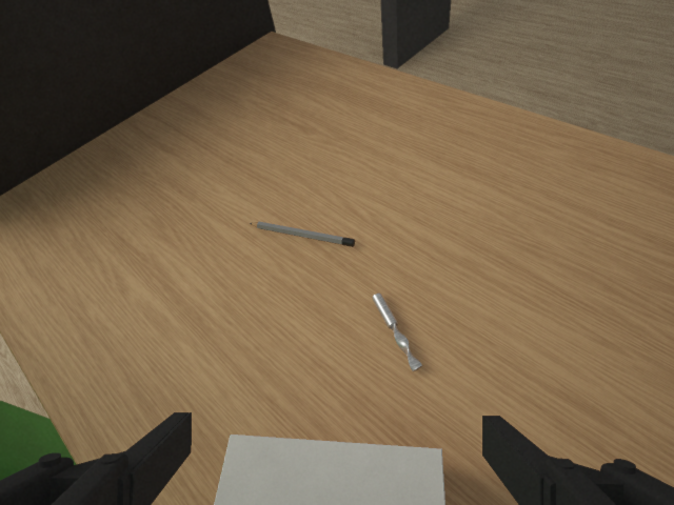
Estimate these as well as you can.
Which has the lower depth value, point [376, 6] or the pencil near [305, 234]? The pencil near [305, 234] is nearer the lens.
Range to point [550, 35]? I'd estimate 1961 millimeters.
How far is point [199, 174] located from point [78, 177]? Looks like 220 millimeters.
